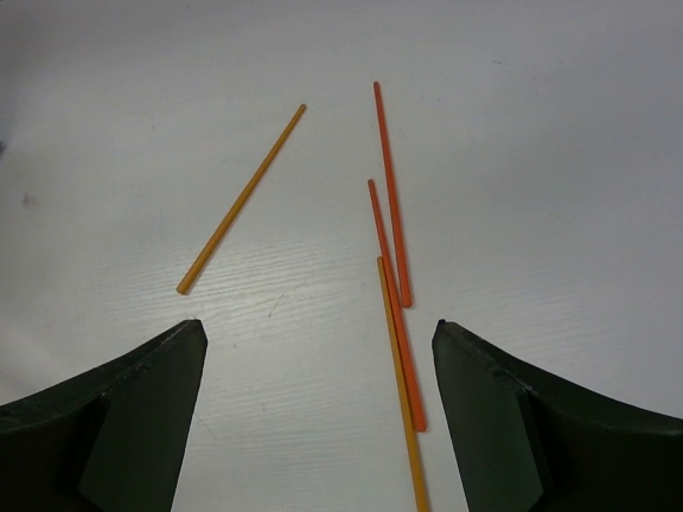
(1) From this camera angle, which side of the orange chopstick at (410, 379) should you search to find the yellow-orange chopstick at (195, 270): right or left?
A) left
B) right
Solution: A)
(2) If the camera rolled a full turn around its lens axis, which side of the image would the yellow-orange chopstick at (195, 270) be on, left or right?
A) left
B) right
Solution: A)
